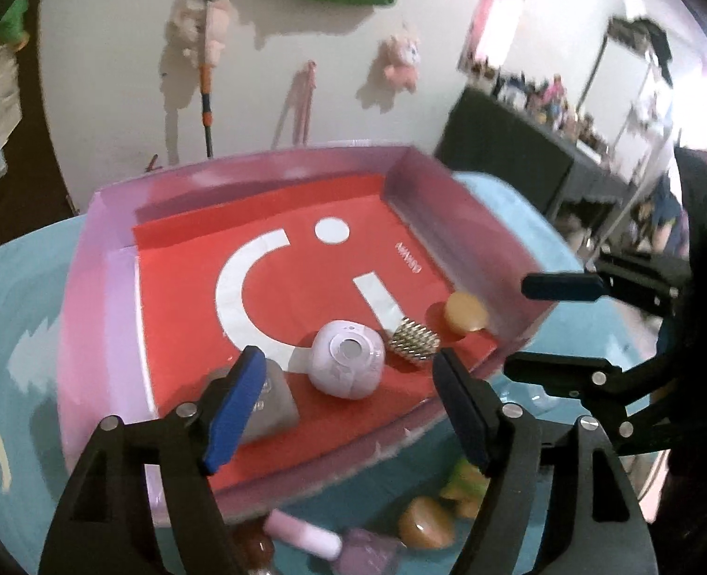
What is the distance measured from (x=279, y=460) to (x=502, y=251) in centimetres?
23.2

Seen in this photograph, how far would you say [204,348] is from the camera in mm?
175

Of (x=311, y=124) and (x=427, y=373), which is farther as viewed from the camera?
(x=311, y=124)

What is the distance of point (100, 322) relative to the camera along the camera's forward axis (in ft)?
0.49

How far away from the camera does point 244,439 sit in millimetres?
131

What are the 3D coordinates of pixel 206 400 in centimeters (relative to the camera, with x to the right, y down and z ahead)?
(-4.6, 3.6, 7.7)

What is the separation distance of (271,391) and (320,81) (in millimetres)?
1129

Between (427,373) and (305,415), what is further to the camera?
(427,373)

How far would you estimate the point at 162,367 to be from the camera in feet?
0.52

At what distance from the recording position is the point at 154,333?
0.559 feet

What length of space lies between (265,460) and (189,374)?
74 millimetres

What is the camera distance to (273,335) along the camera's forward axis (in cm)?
19.4

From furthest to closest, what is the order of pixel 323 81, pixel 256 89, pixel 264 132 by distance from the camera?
pixel 264 132
pixel 323 81
pixel 256 89

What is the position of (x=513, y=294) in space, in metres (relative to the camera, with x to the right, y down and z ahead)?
(0.141, 0.007, 0.227)

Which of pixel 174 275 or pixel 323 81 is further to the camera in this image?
pixel 323 81

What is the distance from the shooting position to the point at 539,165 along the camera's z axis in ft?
2.91

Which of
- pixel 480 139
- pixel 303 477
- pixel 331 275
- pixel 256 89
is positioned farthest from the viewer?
pixel 480 139

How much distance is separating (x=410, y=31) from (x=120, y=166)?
1286 millimetres

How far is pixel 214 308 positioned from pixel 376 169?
212 millimetres

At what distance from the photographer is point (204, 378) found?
0.534ft

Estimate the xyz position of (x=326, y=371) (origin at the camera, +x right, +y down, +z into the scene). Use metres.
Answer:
(-0.015, 0.048, 0.161)

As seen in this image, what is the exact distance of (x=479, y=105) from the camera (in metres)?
1.06

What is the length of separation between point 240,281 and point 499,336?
0.22m
